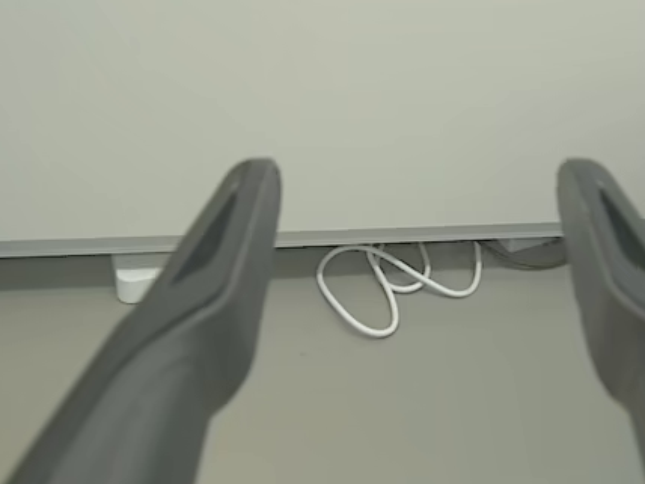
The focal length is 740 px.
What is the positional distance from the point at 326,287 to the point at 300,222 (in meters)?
0.09

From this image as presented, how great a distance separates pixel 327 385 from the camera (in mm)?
765

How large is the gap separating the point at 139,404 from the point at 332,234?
771 millimetres

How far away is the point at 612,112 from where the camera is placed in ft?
2.49

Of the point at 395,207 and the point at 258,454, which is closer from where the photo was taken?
the point at 258,454

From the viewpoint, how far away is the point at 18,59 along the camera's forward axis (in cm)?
71.0

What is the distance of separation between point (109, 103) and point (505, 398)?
0.49m

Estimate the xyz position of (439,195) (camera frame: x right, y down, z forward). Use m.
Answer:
(0.132, -0.051, 0.818)

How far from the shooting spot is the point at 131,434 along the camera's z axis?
73 mm

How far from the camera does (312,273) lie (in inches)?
35.54

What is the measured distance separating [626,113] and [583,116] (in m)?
0.05

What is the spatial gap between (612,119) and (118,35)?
20.37 inches

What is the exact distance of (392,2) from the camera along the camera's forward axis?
2.231ft

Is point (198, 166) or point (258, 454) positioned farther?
point (198, 166)

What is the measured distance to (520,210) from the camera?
32.91 inches

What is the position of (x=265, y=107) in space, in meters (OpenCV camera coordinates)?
(-0.056, -0.135, 0.746)

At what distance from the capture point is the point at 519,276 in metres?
0.90

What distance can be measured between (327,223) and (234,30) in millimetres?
245

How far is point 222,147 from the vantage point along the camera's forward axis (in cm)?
77.1

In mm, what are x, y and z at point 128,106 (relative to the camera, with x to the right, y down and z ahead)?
(-187, -134, 743)
